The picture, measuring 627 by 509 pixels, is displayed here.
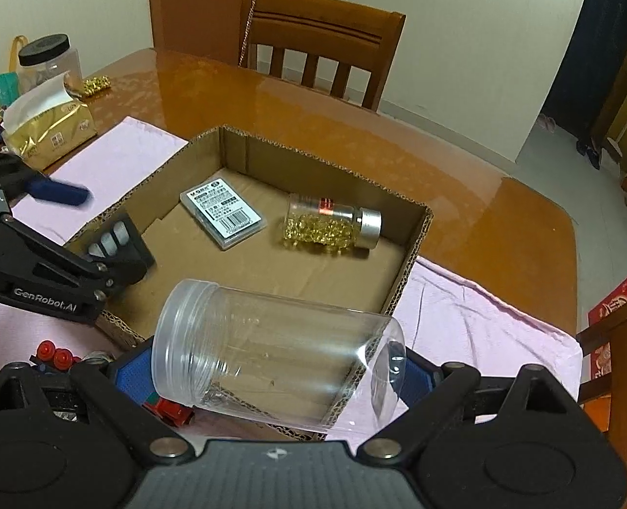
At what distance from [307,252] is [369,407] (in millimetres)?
262

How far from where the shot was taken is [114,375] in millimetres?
90

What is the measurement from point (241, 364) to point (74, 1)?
59.44 inches

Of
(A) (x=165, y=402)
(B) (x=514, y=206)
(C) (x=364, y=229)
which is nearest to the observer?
(A) (x=165, y=402)

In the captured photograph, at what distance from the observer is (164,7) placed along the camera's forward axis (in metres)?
1.327

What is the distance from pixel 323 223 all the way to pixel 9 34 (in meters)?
1.288

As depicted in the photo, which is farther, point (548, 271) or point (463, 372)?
point (548, 271)

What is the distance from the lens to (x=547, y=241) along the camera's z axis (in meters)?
0.462

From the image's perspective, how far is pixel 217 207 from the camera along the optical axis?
1.215 ft

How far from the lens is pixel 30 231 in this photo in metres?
0.149

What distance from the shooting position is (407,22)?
1.638 meters

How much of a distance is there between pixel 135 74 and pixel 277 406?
73.2cm

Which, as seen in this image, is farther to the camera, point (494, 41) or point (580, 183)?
point (580, 183)

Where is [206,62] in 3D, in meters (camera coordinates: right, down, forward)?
(-0.211, -0.400, 0.650)

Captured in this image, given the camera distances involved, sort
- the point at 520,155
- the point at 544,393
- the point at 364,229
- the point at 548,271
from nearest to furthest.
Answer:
the point at 544,393 < the point at 364,229 < the point at 548,271 < the point at 520,155

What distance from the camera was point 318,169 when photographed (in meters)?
0.374

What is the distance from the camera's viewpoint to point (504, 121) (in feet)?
5.791

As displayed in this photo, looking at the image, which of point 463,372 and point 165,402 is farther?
point 165,402

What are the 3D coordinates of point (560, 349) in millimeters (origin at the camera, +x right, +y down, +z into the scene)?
(293, 108, 341)

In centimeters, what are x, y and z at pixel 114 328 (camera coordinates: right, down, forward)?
(-14.3, 5.4, 23.1)

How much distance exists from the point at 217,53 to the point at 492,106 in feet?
5.384

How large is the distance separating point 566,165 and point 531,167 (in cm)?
52.0

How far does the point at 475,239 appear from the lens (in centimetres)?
43.5
